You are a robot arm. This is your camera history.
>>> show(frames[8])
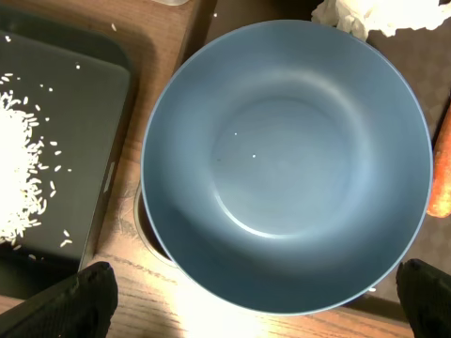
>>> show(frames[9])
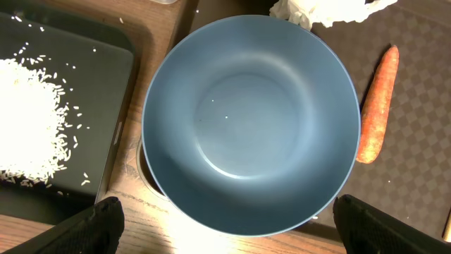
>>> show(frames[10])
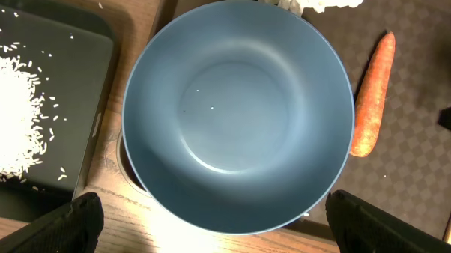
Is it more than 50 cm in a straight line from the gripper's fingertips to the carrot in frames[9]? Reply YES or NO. NO.
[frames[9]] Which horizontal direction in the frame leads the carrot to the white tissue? left
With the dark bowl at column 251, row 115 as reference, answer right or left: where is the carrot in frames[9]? right
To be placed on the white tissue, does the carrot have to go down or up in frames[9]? up
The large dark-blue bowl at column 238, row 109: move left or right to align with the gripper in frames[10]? left
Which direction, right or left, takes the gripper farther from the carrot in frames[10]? left
